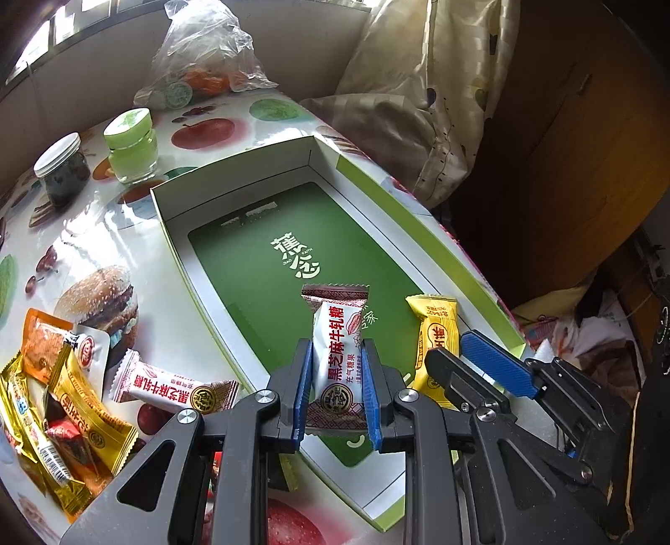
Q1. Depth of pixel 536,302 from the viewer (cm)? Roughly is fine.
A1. 65cm.

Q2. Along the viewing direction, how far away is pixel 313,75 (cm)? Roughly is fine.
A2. 47cm.

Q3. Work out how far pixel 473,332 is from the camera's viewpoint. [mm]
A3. 137mm.

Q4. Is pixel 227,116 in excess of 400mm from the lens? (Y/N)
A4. N.

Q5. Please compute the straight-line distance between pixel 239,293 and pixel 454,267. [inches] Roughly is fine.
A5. 6in.

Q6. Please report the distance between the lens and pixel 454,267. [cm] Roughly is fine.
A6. 16cm.

